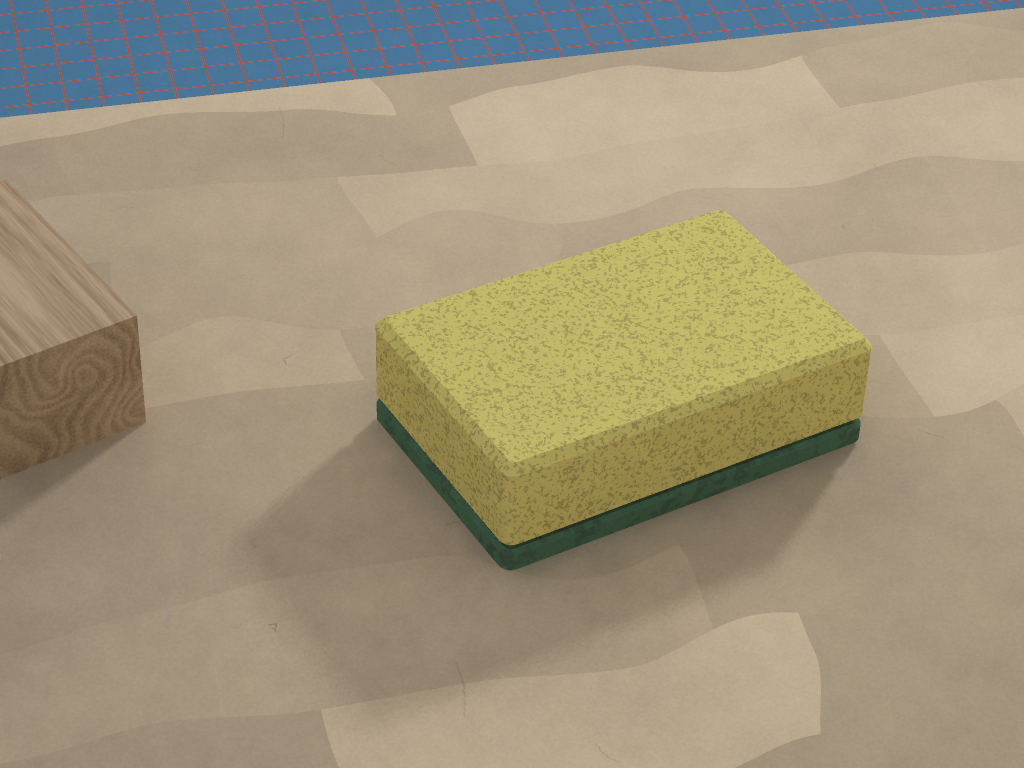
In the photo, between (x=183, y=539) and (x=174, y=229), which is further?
(x=174, y=229)

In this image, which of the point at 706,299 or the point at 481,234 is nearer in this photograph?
the point at 706,299

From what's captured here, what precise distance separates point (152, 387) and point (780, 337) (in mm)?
141

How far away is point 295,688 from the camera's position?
0.499m

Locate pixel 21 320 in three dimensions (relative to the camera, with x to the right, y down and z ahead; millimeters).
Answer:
(-104, -14, 541)

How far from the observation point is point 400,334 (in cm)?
54.2

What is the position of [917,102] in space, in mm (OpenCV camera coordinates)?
(107, -75, 674)

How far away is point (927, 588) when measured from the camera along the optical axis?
0.526 m

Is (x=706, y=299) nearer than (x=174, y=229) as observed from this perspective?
Yes

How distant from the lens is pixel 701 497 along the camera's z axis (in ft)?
1.784

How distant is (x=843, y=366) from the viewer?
0.543 meters

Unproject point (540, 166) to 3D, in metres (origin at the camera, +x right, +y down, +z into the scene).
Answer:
(0.007, -0.055, 0.645)

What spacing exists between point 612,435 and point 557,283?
5.2cm

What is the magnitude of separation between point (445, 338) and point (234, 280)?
0.271 ft

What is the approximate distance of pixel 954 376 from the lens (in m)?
0.582

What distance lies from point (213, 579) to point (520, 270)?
12.7 cm

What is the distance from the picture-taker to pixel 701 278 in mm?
561

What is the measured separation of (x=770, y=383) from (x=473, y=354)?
0.063m

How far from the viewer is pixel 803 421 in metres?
0.547

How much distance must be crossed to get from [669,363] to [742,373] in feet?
0.051

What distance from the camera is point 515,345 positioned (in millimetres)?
540
